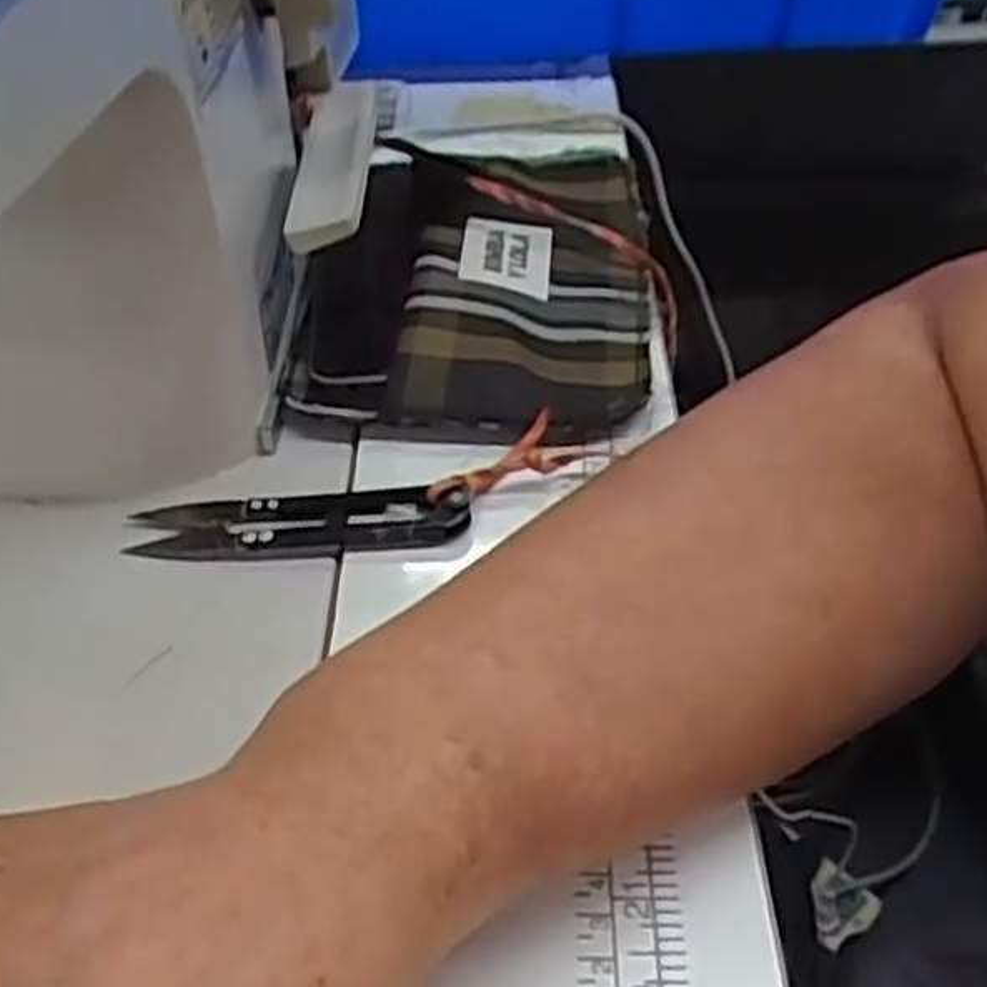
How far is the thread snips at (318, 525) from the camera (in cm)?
35.1
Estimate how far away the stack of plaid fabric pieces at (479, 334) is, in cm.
43.2
